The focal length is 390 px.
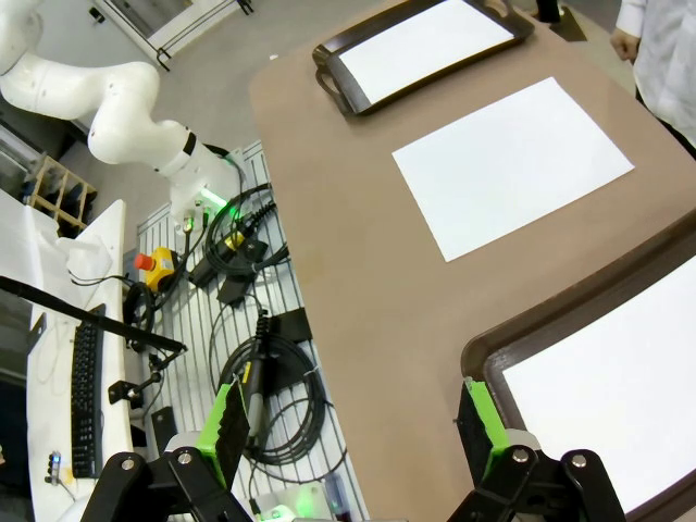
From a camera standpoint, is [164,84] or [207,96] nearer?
[207,96]

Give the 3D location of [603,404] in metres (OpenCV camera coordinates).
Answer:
(0.266, 0.140, 0.338)

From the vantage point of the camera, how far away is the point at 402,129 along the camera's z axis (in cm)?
60.4

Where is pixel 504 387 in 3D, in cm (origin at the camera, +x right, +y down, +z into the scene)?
(16.6, 12.6, 39.2)

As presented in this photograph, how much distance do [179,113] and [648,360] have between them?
3.352 metres

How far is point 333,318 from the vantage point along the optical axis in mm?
522

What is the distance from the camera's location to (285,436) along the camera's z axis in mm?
637

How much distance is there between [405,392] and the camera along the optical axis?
443 mm

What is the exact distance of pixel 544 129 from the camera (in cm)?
49.7

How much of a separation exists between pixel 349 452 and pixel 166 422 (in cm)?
52.5

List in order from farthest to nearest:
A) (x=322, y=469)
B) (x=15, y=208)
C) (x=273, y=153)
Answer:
(x=15, y=208) > (x=273, y=153) > (x=322, y=469)

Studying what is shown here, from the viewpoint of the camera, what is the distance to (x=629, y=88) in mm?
1320

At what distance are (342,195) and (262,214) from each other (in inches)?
12.37

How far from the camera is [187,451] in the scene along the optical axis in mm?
93

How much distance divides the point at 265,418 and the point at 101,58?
4422mm

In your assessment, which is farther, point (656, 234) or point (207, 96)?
point (207, 96)

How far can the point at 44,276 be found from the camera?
73.7 centimetres

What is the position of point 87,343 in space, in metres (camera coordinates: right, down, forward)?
(-0.680, 0.187, 0.848)

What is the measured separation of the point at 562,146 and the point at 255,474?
72.4 cm

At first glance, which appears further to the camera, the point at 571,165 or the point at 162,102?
the point at 162,102

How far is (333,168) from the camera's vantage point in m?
0.631

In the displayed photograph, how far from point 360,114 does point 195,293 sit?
53.7 centimetres

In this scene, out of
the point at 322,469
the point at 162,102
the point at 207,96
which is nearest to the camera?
the point at 322,469
